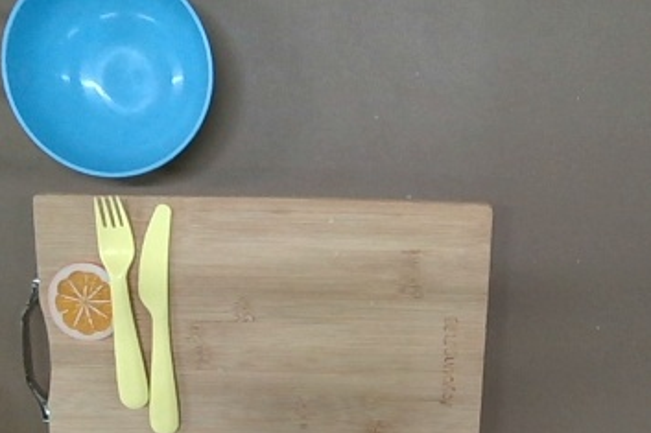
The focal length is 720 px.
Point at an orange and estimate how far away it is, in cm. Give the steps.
Location: (78, 297)
Opposite edges: (80, 264), (80, 338)
Apparent span = 338 - 264 = 74 px
Physical span ≈ 5.5 cm
Distance = focal length · physical span / apparent span = 720 · 5.5 / 74 = 53.5 cm
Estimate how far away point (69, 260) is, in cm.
51.6
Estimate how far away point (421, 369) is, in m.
0.535
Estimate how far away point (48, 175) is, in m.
0.514
